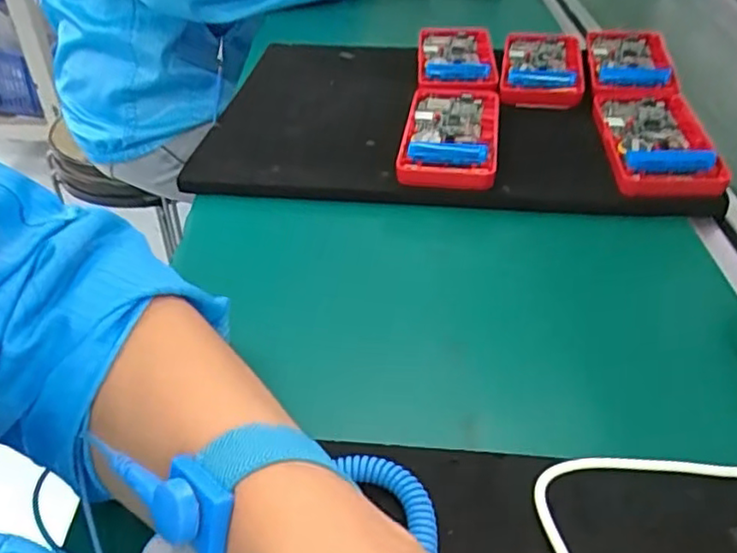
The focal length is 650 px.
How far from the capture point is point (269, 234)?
43.1cm

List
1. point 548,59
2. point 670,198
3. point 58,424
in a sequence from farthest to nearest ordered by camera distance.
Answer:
1. point 548,59
2. point 670,198
3. point 58,424

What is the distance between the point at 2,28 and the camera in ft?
5.95

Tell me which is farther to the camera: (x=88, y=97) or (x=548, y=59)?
(x=88, y=97)

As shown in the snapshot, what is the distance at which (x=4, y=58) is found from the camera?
1.76m

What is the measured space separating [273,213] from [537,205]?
0.548 ft

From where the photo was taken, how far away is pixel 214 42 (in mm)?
822

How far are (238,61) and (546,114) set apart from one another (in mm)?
564

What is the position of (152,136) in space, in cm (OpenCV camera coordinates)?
(-27.8, -18.0, 83.9)

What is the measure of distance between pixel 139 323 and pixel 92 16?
2.224 ft

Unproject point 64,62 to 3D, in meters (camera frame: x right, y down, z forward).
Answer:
(-0.385, -0.272, 0.826)

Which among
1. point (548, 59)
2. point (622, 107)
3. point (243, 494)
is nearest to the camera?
point (243, 494)

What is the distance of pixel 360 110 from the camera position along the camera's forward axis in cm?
50.0

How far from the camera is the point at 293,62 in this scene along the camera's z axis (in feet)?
2.02

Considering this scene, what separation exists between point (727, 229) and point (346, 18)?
1.709ft

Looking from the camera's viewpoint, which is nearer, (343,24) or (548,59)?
(548,59)

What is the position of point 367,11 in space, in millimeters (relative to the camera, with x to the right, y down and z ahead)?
(-1, -306, 752)

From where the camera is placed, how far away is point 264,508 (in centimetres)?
16.6

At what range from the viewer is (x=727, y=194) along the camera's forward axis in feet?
1.29

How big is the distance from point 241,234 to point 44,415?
0.22m

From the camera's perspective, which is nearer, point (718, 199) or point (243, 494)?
point (243, 494)

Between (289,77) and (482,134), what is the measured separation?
0.764 feet

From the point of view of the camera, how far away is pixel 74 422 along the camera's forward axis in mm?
221
